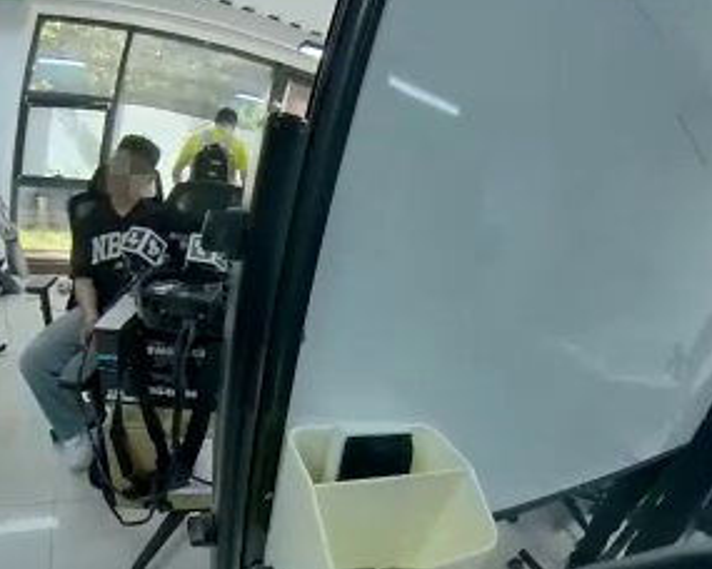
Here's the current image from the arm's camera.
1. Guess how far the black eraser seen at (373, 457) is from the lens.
9.0 inches.
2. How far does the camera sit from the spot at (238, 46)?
138.0 inches.
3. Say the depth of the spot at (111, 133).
126.9 inches.
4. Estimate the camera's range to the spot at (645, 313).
15.1 inches.
